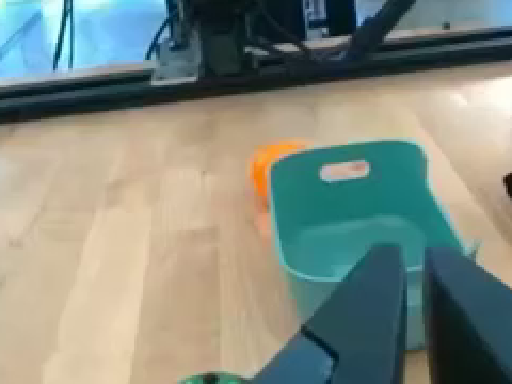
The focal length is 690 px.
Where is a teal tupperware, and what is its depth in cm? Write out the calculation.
Location: (350, 195)
Opposite edges: (279, 261), (457, 235)
Size in the image = √((457 − 279)² + (261 − 235)²) = 180 px
Real size ≈ 11.6 cm
Distance from the camera = focal length × real size / size in the image = 690 × 11.6 / 180 = 44.5 cm
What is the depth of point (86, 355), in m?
0.39
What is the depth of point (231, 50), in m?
0.75
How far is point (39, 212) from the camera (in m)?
0.55
